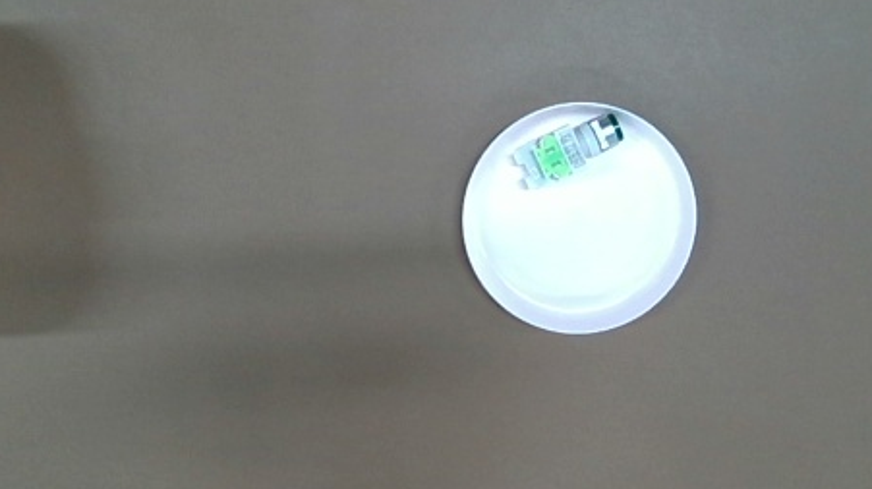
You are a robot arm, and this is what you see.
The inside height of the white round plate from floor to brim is 1.5 centimetres.
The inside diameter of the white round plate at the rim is 17.1 centimetres.
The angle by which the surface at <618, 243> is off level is 3°.
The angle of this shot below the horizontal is 80°.
